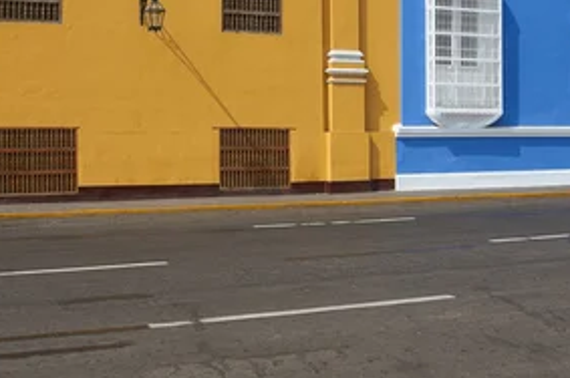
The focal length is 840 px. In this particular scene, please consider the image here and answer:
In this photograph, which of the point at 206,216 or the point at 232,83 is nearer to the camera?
the point at 206,216

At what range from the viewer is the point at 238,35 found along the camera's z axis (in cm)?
1713

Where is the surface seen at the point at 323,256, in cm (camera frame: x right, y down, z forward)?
(44, 77, 967)

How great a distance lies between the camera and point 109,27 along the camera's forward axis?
637 inches

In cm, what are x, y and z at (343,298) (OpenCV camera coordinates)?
(51, 95, 737)

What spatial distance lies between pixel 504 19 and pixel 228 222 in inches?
384

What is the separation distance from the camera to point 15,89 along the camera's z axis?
51.1 ft

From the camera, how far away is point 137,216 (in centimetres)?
1447

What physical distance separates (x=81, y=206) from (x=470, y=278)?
8.89 meters

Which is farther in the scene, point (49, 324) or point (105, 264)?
point (105, 264)

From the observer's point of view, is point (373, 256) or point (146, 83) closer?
point (373, 256)

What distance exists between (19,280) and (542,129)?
588 inches

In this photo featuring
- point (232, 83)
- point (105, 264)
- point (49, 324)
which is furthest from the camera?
point (232, 83)

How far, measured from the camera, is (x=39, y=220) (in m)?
13.8

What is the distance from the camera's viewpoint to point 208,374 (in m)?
5.19

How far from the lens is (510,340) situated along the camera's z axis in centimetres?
600

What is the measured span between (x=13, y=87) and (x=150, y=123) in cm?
263

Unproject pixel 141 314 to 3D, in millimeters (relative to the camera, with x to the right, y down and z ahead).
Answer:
(-1142, 1004, 6752)

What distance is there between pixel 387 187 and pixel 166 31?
5.95m

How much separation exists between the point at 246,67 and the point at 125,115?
2.69 meters

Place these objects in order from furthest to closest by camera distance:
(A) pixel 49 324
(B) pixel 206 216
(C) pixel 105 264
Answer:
(B) pixel 206 216, (C) pixel 105 264, (A) pixel 49 324

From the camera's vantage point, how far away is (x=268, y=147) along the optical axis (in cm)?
1760

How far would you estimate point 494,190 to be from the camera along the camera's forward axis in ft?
62.7
